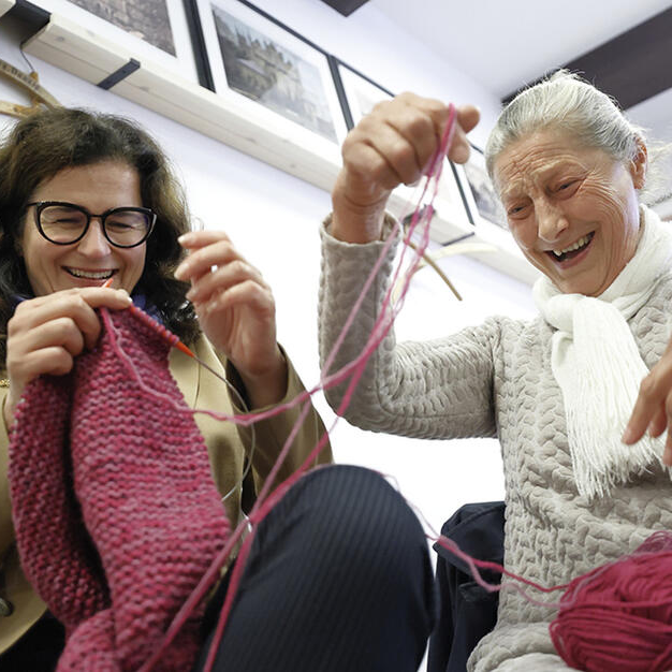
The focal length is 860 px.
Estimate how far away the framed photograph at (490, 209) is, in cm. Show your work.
Edge pixels: (474, 145), (518, 259)
Actual span ≈ 36.1 cm
Span in the image = √((518 − 474)² + (259 − 145)²) = 122 px
Distance = focal length × actual span / span in the image = 860 × 36.1 / 122 = 254.5 cm
